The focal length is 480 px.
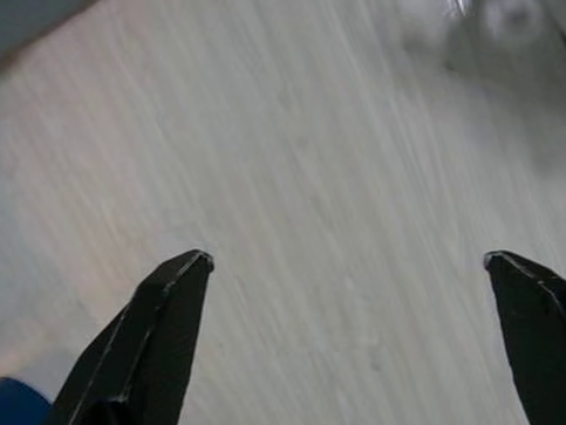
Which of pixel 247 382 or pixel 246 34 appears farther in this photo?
pixel 247 382

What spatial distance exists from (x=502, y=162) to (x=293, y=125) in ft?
0.738

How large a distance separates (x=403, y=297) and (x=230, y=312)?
246 mm

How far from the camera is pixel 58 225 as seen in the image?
0.807 meters

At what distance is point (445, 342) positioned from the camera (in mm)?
577

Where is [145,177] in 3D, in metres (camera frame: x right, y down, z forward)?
(-0.185, -0.048, 0.662)

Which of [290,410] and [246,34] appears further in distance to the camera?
[290,410]

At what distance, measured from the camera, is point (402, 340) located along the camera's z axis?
1.962 feet

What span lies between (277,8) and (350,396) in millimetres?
509

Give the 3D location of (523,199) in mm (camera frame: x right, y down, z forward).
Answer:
(244, -13, 472)

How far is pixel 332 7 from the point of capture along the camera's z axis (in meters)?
0.464

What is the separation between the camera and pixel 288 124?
538mm

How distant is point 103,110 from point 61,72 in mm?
79

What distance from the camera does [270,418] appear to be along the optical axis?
748mm

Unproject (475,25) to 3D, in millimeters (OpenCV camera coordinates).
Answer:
(178, -174, 423)

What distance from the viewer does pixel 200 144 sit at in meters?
0.599

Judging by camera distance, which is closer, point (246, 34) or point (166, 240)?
point (246, 34)

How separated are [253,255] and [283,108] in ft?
0.676

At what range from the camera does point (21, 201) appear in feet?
2.693

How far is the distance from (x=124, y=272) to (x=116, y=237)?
5.9cm

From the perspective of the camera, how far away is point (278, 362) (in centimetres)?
68.7
